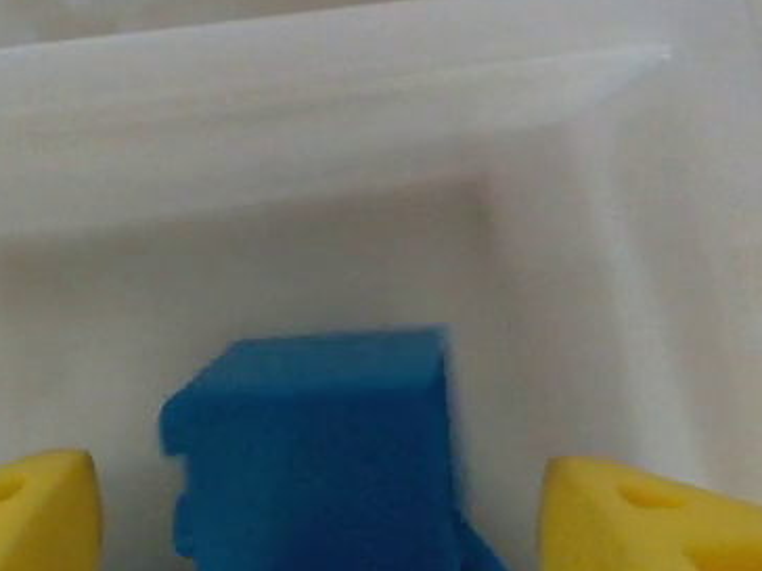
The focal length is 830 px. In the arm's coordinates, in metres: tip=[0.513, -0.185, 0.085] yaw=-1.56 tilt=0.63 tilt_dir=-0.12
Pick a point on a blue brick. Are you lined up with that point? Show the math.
Blue brick: pixel (317, 461)
Where the gripper would land if lowered straight down: (305, 468)
Offset right in the picture ≈ 0.002 m
Offset up in the picture ≈ 0.001 m
Picture right, in the arm's axes = (cos(yaw), sin(yaw)) = (cos(-1.56), sin(-1.56)) = (0.011, -1.000)
Picture up, in the arm's axes = (-sin(yaw), cos(yaw)) = (1.000, 0.011)
Move = offset right · picture right + offset up · picture up = 0.002 · (0.011, -1.000) + 0.001 · (1.000, 0.011) = (0.001, -0.002) m
Target = tip + move = (0.513, -0.185) + (0.001, -0.002) = (0.514, -0.187) m
Distance to move = √(0.001² + (-0.002)²) = 0.002 m
Lined up (within 0.02 m)? 0.002 < 0.02, so yes
